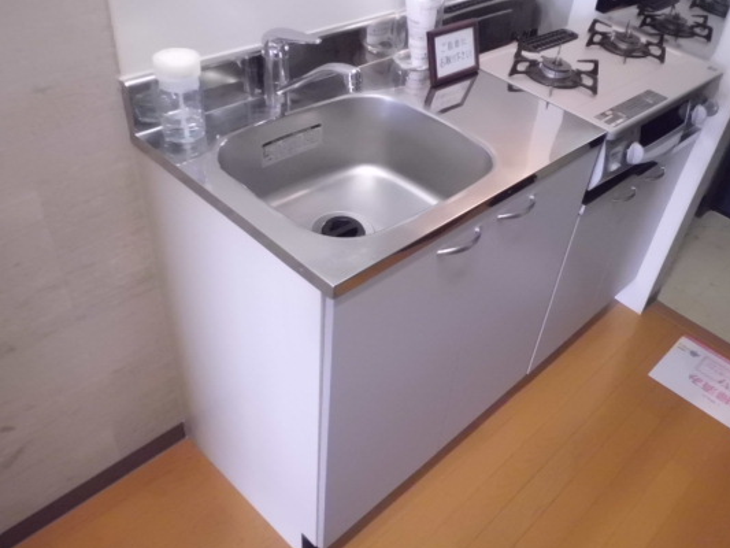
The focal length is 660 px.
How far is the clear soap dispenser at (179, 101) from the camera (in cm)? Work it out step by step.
Edge pixels: (175, 47), (184, 154)
True size ≈ 17.2 cm
Size in pixels = sqrt((184 - 175)^2 + (154 - 47)^2) = 107 px
Distance from the camera = focal length * true size / size in pixels = 660 * 17.2 / 107 = 106.1 cm
